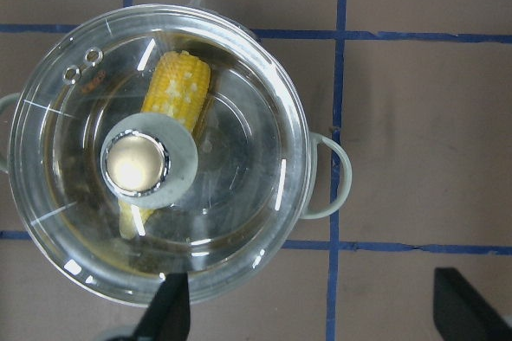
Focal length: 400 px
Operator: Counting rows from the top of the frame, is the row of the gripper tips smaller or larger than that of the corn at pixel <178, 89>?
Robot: larger
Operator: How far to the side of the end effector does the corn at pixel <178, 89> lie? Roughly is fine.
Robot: 4 in left
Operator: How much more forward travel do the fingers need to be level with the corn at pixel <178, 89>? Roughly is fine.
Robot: about 8 in
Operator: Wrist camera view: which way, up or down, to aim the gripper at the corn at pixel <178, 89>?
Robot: up
